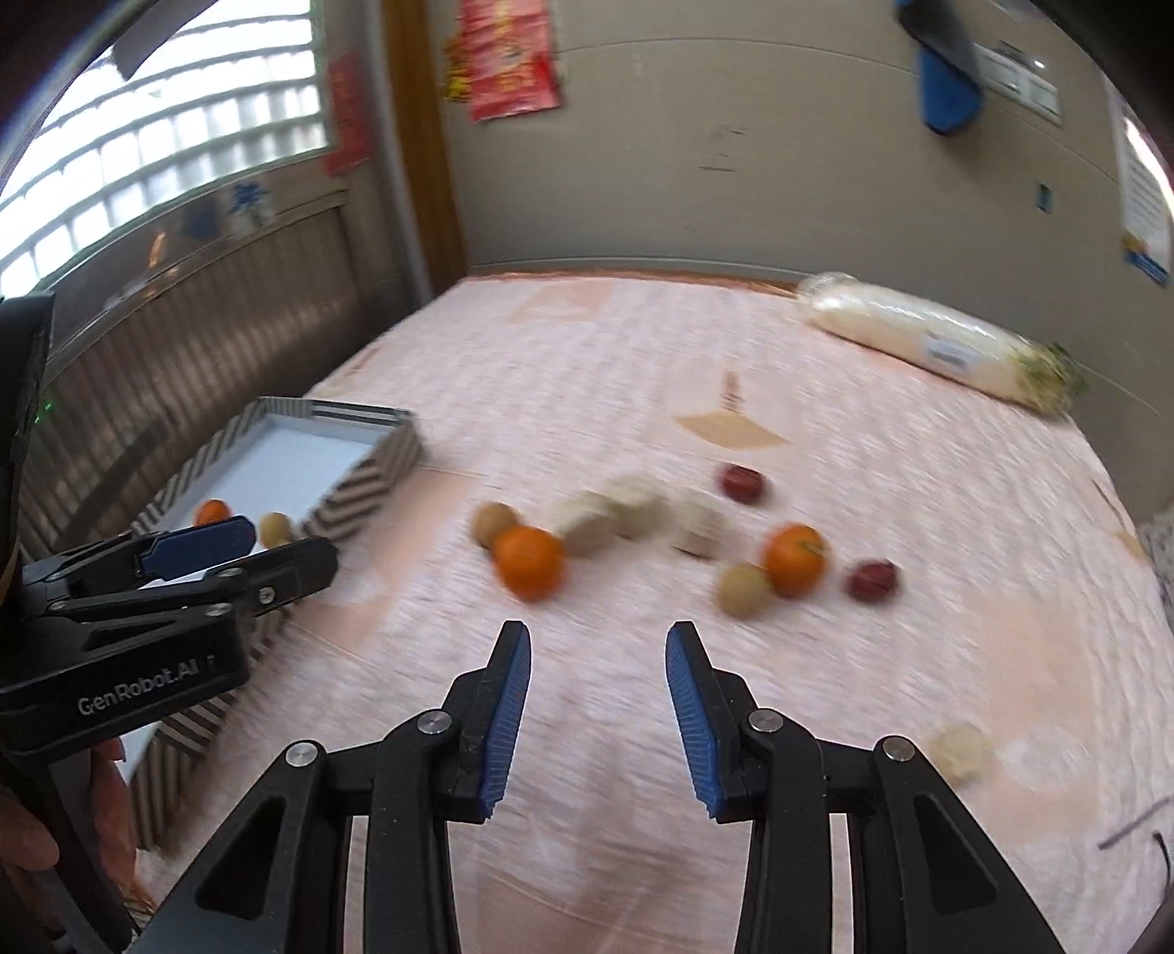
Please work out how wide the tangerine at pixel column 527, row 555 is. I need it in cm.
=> 3.1 centimetres
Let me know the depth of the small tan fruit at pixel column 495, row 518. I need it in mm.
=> 219 millimetres
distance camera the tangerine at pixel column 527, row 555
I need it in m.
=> 0.197 metres
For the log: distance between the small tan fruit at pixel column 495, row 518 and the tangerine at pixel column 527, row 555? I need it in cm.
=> 3.4 centimetres
